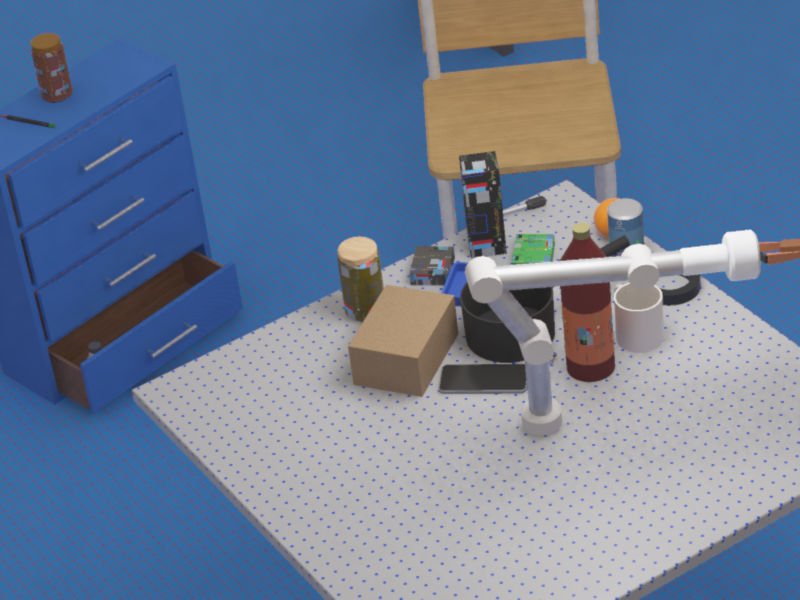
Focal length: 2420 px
What distance separates the spot at (358, 275) from the camera, in cm? Format: JSON Answer: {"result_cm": 445}
Using depth, how far is the jar at (359, 276) from the box at (533, 248), in cm? Format: JSON Answer: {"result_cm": 37}
What's the z-distance of the jar at (359, 276) from the camera, in cm? Format: JSON Answer: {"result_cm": 446}
What's the depth to the phone at (483, 379), in cm? Format: JSON Answer: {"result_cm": 435}
What distance separates the spot at (102, 231) from the camera, in cm? Format: JSON Answer: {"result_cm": 559}
